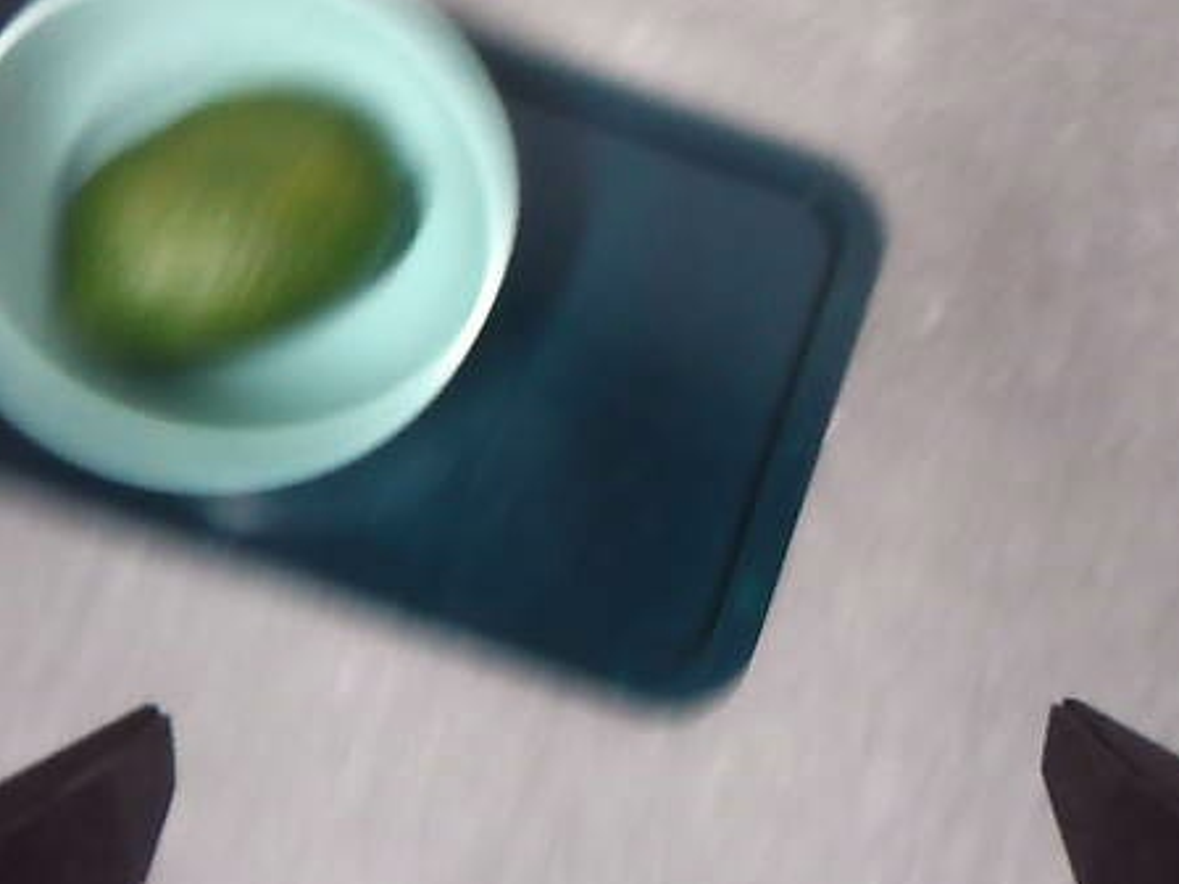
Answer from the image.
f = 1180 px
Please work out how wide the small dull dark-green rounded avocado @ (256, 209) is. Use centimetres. About 5.0 cm across.
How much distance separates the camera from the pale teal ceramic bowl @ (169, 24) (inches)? The camera is 10.5 in from the pale teal ceramic bowl @ (169, 24).
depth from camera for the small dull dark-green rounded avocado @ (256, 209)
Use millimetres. It's 261 mm away.
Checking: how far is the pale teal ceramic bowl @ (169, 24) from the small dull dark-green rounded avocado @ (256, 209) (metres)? Somewhere around 0.047 m.
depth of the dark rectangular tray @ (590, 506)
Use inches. 12.1 in, roughly.
